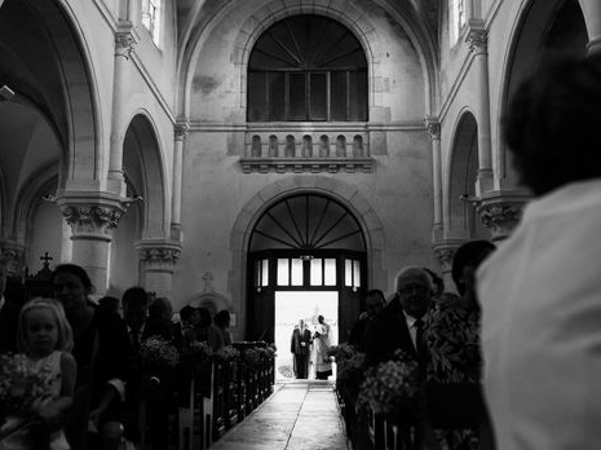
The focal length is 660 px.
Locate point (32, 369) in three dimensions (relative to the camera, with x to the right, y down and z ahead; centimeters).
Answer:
(-121, 65, 298)

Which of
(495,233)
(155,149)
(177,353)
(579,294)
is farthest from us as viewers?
(155,149)

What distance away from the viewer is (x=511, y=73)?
1050cm

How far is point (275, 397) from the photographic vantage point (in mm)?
13274

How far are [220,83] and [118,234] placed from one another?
244 inches

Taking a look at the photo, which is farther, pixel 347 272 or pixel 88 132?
pixel 347 272

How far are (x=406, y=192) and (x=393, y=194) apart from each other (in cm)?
33

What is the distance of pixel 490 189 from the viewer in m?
11.0

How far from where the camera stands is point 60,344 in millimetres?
3486

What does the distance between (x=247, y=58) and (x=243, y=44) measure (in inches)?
14.8

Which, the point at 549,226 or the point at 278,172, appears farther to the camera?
the point at 278,172

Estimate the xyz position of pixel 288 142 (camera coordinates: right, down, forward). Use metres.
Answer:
(-0.30, -2.10, 17.08)

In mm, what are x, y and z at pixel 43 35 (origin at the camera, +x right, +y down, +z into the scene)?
(-4076, -2995, 10708)

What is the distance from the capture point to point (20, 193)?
18.0 m

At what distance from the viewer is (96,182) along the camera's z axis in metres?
11.3

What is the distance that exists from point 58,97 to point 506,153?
7.79 meters

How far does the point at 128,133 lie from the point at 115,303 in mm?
10157

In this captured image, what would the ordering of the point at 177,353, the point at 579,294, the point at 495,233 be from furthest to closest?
1. the point at 495,233
2. the point at 177,353
3. the point at 579,294

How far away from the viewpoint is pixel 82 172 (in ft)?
37.3

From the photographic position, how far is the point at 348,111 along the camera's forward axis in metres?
17.4

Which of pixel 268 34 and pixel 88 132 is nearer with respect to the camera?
pixel 88 132

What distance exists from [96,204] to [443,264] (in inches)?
322

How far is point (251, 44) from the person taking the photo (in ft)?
58.1
